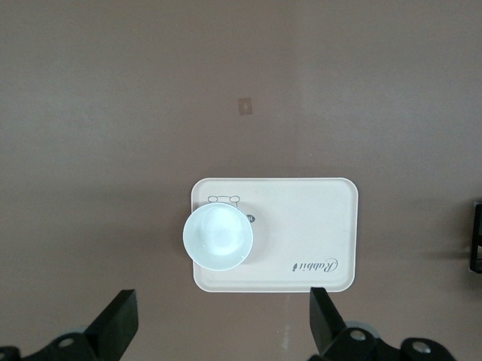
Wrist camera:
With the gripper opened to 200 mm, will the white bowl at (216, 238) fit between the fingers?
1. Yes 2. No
1. Yes
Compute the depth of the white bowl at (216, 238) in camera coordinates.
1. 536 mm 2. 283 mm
1. 536 mm
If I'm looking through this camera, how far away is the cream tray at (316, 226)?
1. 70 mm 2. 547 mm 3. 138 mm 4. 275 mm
2. 547 mm
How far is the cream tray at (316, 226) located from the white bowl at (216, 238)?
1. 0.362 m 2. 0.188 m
2. 0.188 m
